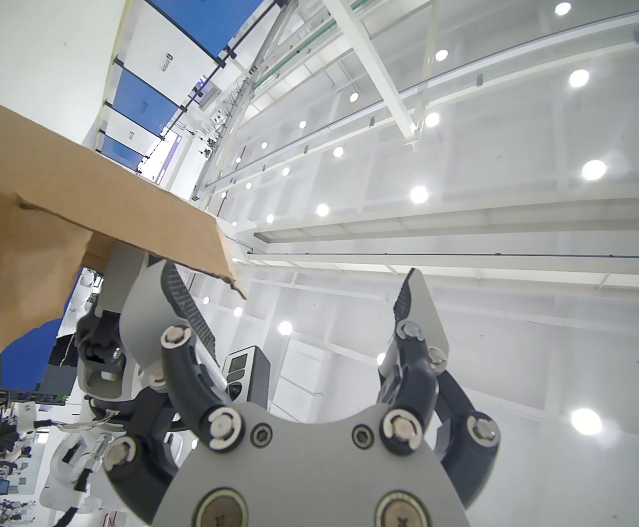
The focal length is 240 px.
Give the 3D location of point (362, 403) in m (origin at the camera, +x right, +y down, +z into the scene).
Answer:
(1.199, 3.120, 5.502)

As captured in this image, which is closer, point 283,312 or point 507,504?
point 507,504

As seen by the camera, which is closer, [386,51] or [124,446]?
[124,446]

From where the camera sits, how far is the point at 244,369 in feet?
0.67

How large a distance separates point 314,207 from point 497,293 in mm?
4169

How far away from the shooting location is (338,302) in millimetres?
6474

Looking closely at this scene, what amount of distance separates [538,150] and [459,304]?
2.95 meters

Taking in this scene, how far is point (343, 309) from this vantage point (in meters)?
6.43

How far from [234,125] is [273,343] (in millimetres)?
6270

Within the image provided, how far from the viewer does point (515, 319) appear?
425.2 cm

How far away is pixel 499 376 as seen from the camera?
421.3 centimetres

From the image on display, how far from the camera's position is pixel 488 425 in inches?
2.72

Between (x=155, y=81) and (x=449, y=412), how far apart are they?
469.0 centimetres

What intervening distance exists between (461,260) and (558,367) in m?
2.42

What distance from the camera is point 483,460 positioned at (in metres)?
0.06

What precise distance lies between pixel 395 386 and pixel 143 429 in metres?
0.08

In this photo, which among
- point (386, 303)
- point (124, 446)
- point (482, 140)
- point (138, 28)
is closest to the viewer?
point (124, 446)

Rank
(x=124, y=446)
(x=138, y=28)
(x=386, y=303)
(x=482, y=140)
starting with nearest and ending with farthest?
(x=124, y=446)
(x=138, y=28)
(x=482, y=140)
(x=386, y=303)

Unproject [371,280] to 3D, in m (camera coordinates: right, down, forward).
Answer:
(1.544, 0.273, 6.109)

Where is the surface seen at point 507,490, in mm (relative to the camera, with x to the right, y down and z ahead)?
(3498, 3926, 3776)

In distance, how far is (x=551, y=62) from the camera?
253.9 cm

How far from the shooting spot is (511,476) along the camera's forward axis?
3.81m

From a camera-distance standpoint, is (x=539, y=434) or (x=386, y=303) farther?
(x=386, y=303)
